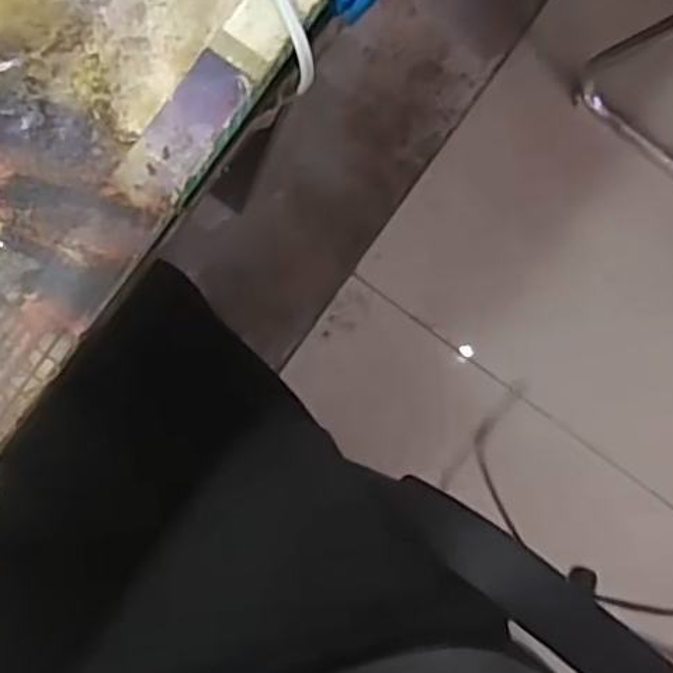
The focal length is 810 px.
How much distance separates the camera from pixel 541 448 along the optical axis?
3.290 feet

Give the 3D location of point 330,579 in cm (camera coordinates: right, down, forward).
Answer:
(-0.6, 13.4, 45.5)

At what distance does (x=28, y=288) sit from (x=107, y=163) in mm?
48

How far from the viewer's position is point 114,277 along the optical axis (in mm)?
256

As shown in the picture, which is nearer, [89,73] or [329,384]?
[89,73]

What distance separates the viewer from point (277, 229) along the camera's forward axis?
40.54 inches

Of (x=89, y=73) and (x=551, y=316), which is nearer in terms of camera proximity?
(x=89, y=73)

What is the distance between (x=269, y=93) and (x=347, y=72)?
86.4 centimetres

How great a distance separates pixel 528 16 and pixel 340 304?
0.48 m

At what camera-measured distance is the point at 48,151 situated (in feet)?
0.83

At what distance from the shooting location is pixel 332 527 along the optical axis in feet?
1.52

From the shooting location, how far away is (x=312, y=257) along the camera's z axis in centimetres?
103.2

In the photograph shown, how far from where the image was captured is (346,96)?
1090 millimetres

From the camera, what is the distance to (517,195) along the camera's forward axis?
3.489 ft

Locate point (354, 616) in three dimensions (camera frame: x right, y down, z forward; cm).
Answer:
(0.7, 15.2, 45.0)

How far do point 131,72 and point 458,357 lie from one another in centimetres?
76.5

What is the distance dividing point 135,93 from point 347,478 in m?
0.27

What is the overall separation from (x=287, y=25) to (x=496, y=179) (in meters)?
0.83

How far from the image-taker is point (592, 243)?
109.3 cm

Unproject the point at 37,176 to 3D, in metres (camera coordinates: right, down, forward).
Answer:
(-0.098, -0.053, 0.252)
